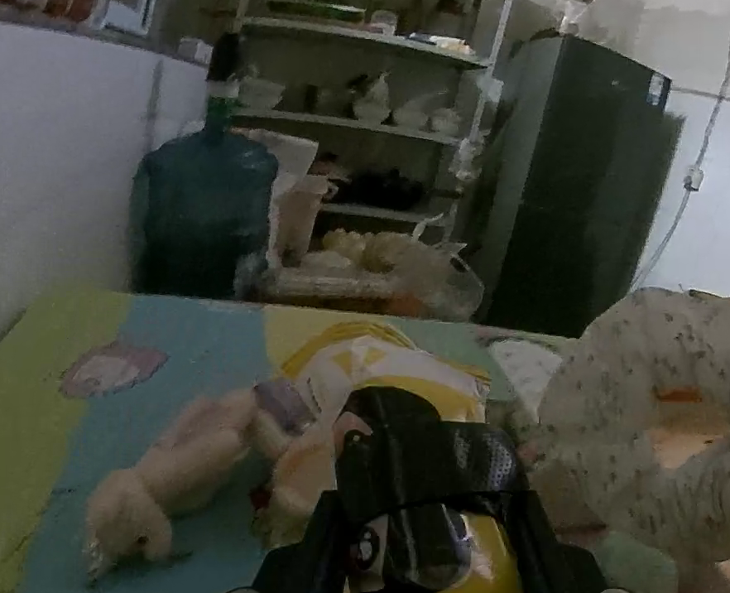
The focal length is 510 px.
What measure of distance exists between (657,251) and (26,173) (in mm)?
2291

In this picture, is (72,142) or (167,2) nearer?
(72,142)

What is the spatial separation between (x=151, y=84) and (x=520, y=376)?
85.5cm

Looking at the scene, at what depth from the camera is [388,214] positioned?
2.017 m

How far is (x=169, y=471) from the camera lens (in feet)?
0.661

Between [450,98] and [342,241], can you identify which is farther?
[450,98]

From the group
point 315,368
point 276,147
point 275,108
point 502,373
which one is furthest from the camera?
point 275,108

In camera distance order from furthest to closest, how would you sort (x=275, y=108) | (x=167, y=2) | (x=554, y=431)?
(x=275, y=108) > (x=167, y=2) > (x=554, y=431)

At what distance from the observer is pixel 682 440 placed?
13.73 inches

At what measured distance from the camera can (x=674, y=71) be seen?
191.1cm

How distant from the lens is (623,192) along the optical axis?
6.311 feet

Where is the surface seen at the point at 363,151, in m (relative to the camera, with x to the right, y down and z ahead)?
(-0.016, -0.613, 2.097)

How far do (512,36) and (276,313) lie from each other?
220.1 centimetres

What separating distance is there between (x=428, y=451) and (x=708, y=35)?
8.236ft

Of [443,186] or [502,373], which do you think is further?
[443,186]

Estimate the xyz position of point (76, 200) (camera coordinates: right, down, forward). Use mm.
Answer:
(-363, -132, 558)

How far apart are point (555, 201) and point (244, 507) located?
1915 millimetres

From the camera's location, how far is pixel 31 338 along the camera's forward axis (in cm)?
35.5

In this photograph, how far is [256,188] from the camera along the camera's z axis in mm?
949

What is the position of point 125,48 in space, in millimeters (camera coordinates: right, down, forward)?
(-360, -374, 628)

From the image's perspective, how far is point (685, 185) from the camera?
185.4cm

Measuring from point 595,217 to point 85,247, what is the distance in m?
1.903

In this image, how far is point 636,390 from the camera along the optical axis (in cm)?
13.2
